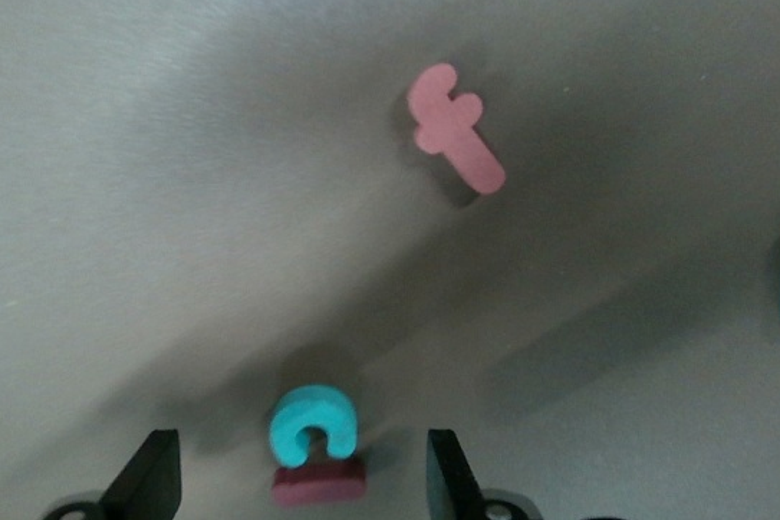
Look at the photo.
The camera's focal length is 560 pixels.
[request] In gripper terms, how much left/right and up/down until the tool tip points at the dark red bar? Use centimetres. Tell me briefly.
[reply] Shift 0.4 centimeters right and 0.7 centimeters down.
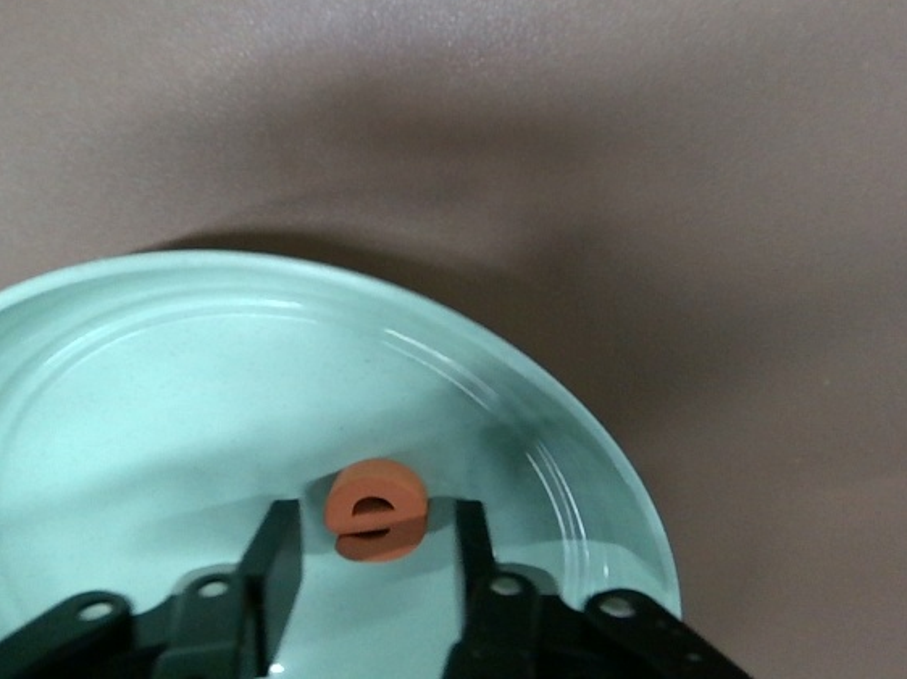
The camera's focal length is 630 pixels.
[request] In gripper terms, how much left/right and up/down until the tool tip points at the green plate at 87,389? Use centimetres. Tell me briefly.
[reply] Shift 6.8 centimeters left and 4.2 centimeters up.
